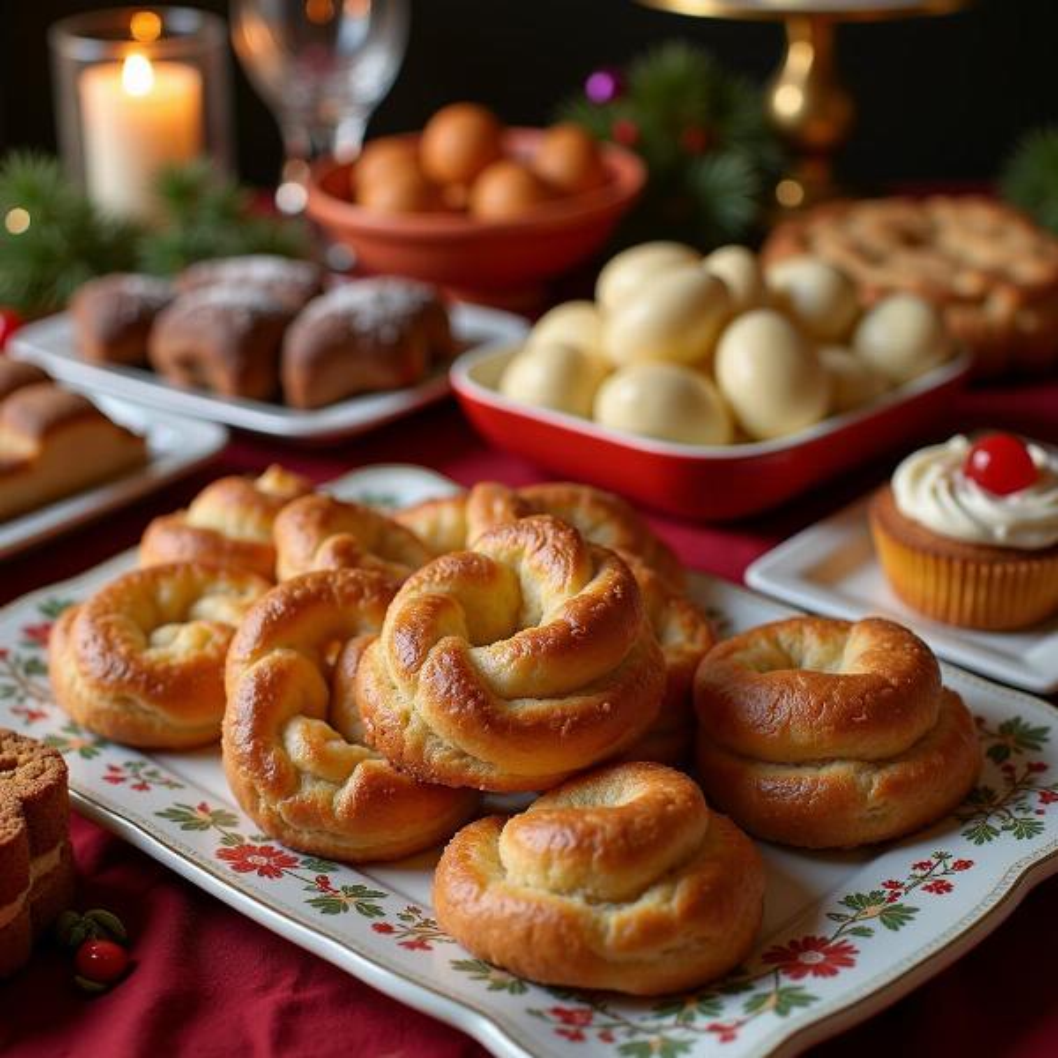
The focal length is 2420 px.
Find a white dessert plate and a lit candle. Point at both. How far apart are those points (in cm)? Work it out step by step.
White dessert plate: at (256, 413), depth ≈ 110.6 cm
Lit candle: at (138, 127), depth ≈ 137.4 cm
Gap across the image ≈ 20.0 cm
Depth gap = 137.4 − 110.6 = 26.8 cm
Distance = √(gap across the image² + depth gap²) = √(20.0² + 26.8²) = 33.4 cm
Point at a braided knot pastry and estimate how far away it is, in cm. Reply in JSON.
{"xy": [607, 886], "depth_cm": 77.2}
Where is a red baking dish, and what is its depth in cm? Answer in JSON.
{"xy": [699, 462], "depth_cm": 100.5}
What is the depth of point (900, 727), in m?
0.824
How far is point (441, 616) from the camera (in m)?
0.819
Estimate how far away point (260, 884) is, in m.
0.807
